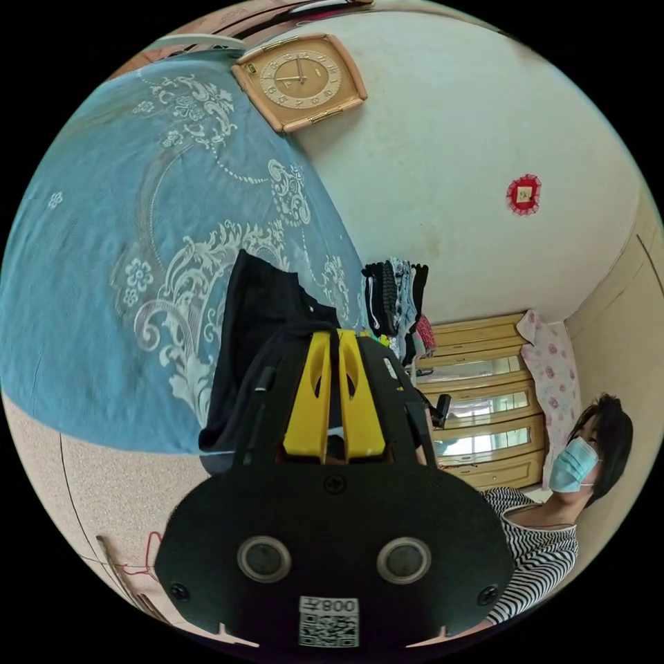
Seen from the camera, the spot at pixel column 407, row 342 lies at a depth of 1.94 meters.
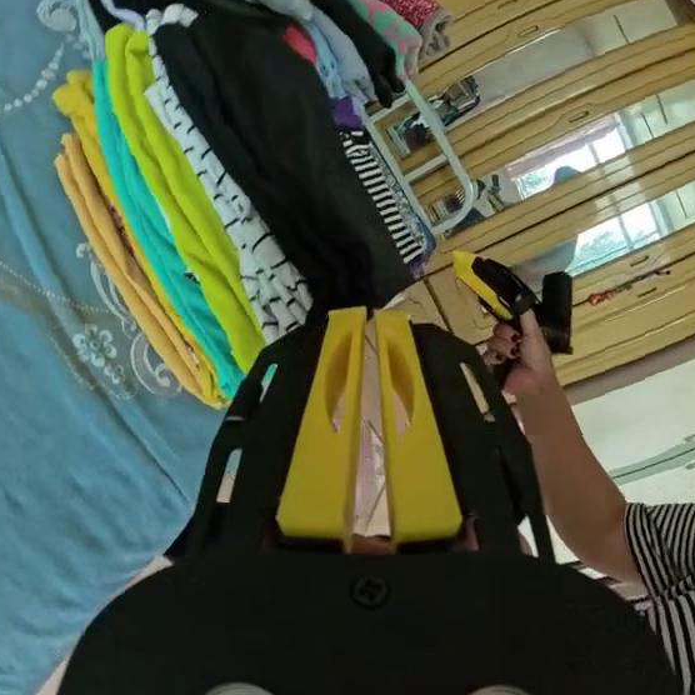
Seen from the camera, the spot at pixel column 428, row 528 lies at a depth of 0.06 meters.
